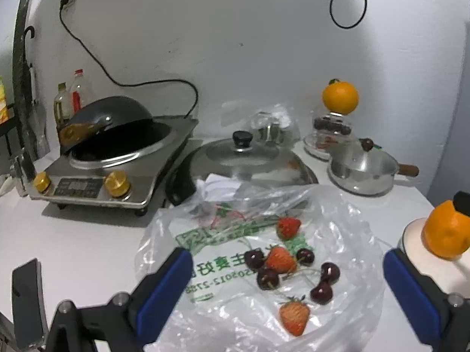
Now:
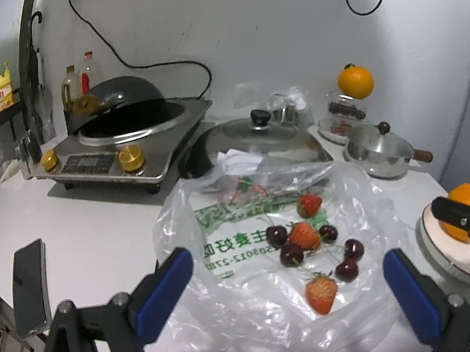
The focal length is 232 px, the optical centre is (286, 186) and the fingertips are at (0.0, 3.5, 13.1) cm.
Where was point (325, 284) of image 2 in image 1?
[296, 308]
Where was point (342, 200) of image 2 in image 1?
[321, 223]
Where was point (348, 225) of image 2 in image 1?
[326, 247]
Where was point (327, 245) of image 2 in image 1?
[304, 268]
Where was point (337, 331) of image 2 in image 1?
out of view
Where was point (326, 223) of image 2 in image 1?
[304, 245]
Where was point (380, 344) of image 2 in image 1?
out of view
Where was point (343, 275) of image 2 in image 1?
[317, 298]
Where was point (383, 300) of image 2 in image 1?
[357, 322]
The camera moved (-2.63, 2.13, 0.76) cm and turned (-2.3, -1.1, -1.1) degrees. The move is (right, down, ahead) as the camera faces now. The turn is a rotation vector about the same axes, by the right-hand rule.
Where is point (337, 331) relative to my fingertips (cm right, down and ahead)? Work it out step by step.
Same point in image 1: out of view, so can't triangulate
Depth by eye ≈ 17.1 cm
Right of the camera ≈ 4.5 cm
Down from the camera ≈ 12.8 cm
Offset = (right, down, depth) − fingertips = (4.5, 12.8, 17.1) − (0.0, 3.5, 13.1) = (4.5, 9.3, 4.0) cm
Between the fingers? no
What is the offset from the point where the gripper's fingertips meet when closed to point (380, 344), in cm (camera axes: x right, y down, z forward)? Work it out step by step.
Same point in image 1: out of view, so can't triangulate
Depth by eye ≈ 18.3 cm
Right of the camera ≈ 9.7 cm
Down from the camera ≈ 16.3 cm
Offset = (right, down, depth) − fingertips = (9.7, 16.3, 18.3) − (0.0, 3.5, 13.1) = (9.7, 12.8, 5.2) cm
Between the fingers? no
